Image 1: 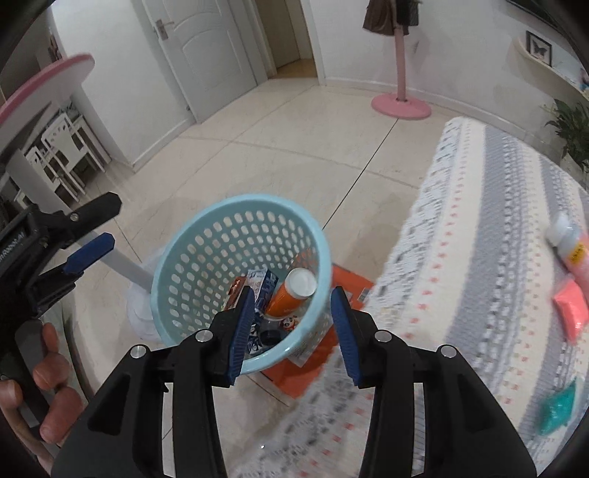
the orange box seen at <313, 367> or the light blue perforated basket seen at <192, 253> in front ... the light blue perforated basket
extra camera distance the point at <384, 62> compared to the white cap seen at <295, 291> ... 71.1 cm
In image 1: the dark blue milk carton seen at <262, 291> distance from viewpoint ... 39.9 cm
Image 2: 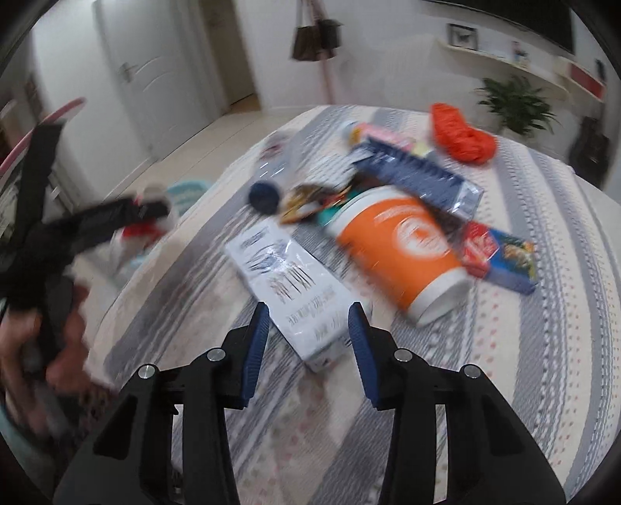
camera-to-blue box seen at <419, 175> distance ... 20.0 cm
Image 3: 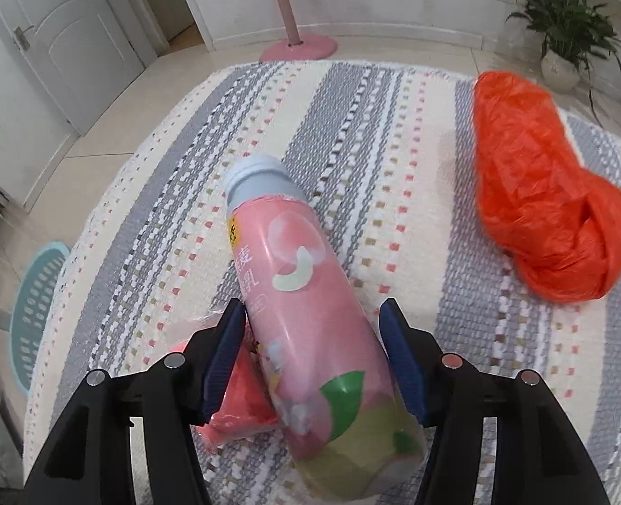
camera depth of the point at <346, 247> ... 16.0 cm
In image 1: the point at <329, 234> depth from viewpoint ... 68.6 cm
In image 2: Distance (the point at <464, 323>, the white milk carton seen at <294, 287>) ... 14.3 cm
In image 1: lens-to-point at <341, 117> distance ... 110.3 cm
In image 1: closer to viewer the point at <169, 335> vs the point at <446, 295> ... the point at <446, 295>
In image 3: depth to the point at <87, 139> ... 126.8 cm
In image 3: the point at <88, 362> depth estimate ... 15.6 cm
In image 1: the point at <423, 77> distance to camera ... 98.1 cm
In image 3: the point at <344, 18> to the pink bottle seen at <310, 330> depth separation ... 92.3 cm
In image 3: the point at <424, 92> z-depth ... 20.5 cm
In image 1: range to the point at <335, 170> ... 85.1 cm
